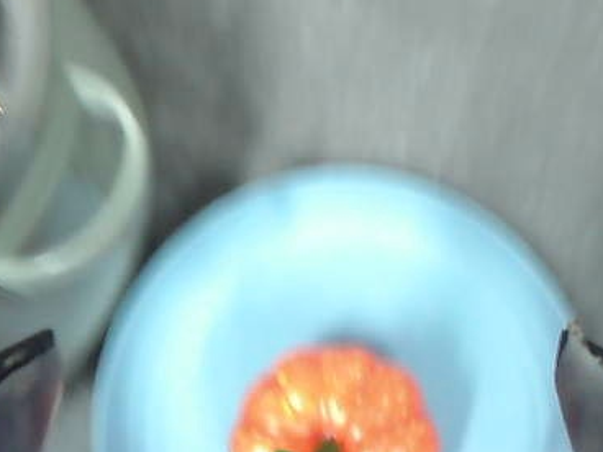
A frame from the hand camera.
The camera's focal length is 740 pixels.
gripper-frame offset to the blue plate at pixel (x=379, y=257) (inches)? right by 1.3 inches, down by 2.7 inches and forward by 7.3 inches
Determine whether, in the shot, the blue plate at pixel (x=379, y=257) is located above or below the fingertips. above
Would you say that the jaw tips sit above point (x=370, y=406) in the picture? yes
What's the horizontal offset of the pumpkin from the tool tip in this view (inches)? right by 0.4 inches
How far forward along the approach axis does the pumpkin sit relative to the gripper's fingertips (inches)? approx. 3.7 inches
